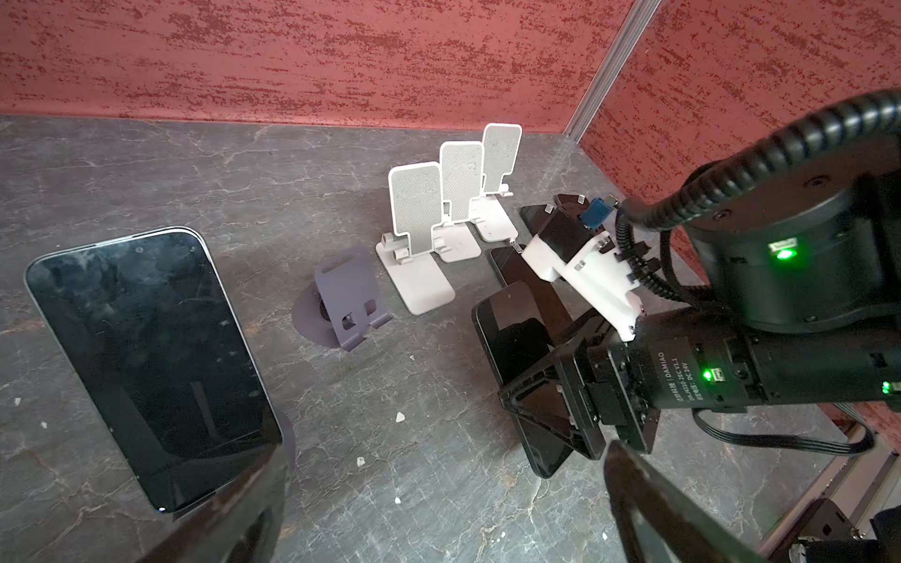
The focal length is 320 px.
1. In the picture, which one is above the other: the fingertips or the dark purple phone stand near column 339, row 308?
The dark purple phone stand near column 339, row 308
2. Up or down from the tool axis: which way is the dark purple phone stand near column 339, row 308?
Down
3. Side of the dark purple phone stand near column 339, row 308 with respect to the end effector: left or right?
left
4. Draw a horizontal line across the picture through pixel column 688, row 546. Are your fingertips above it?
Yes
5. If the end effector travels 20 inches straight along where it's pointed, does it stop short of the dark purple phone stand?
No
